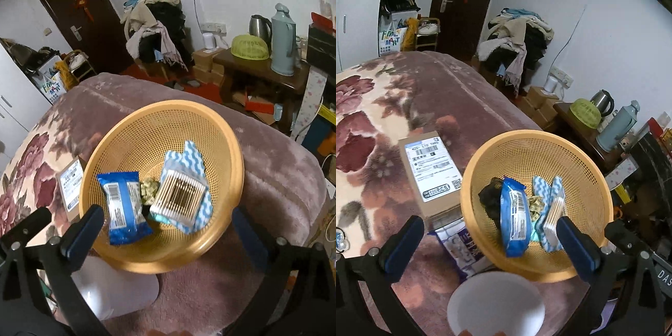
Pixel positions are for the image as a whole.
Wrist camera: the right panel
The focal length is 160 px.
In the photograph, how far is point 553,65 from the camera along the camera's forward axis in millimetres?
1298

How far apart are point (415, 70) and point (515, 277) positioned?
2.475 ft

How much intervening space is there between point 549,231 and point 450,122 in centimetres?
36.5

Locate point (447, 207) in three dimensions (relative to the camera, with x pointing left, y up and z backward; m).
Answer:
(0.083, -0.058, -0.221)

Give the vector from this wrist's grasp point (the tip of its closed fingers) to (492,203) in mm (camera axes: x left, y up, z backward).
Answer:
(9, -20, -132)

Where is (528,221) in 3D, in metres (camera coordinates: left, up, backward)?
(-0.039, -0.082, -0.233)

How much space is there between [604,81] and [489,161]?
52.68 inches

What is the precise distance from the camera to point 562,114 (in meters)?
0.931

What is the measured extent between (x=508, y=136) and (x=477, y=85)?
39.2cm

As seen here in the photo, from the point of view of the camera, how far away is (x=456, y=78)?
1.810 ft

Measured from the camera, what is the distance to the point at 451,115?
1.402 ft

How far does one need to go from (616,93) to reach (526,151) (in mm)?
1216

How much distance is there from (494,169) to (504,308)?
0.780 feet

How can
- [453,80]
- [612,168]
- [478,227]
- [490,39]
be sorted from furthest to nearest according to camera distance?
[490,39] → [612,168] → [453,80] → [478,227]

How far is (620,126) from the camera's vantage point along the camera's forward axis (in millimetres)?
695

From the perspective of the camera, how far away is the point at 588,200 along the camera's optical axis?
1.002 feet

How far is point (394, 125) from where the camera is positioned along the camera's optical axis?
1.155 ft

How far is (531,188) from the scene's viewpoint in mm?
361

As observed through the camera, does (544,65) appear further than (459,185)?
Yes

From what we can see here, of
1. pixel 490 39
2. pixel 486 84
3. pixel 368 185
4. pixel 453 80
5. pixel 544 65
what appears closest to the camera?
pixel 368 185

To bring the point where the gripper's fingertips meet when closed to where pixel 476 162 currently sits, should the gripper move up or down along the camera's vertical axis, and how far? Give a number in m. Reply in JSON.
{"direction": "up", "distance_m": 0.048}

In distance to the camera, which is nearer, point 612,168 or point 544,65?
point 612,168

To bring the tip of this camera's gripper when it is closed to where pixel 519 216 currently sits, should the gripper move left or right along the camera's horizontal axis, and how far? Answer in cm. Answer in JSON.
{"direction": "right", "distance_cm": 3.4}

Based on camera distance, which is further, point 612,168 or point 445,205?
point 612,168

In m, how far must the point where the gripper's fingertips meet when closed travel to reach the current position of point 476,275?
0.073

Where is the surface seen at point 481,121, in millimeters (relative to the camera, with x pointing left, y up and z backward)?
(63, 133, -436)

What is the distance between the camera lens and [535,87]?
1.366 metres
